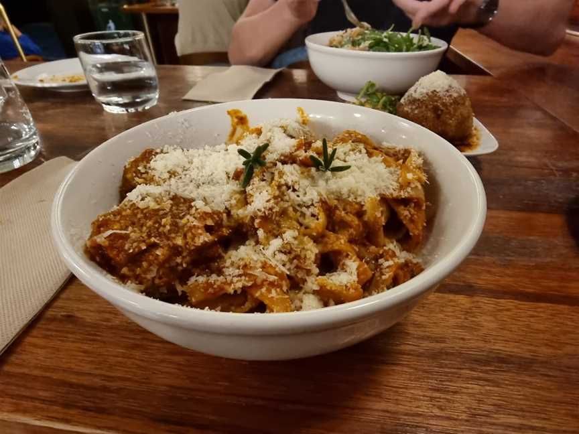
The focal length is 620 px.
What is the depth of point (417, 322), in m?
0.361
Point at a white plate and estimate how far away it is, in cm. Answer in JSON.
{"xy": [482, 128], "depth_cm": 52.9}
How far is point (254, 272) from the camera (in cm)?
32.6
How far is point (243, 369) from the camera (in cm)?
33.8
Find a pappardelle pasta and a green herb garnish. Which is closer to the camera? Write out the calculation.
Pappardelle pasta: pixel (265, 221), depth: about 34.8 cm
Green herb garnish: pixel (383, 41), depth: about 69.6 cm
Compare the depths: 34.8 < 69.6
Closer: pappardelle pasta
